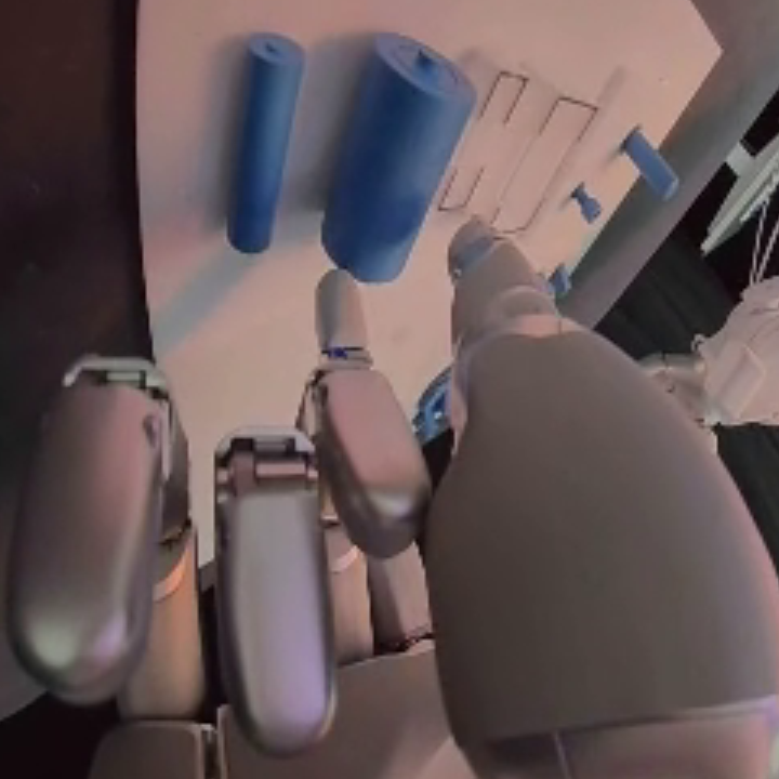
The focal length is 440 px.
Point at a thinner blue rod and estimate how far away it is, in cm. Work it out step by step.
Pixel: (261, 141)
Endpoints: (252, 253), (277, 37)
Size in the image = sqrt((277 - 252)^2 + (253 - 37)^2) = 217 px
Physical size ≈ 4.9 cm
Distance from the camera = focal length * physical size / size in the image = 440 * 4.9 / 217 = 9.9 cm
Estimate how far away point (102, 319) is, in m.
0.11
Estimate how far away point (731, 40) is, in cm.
27.0
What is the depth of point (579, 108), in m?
0.17
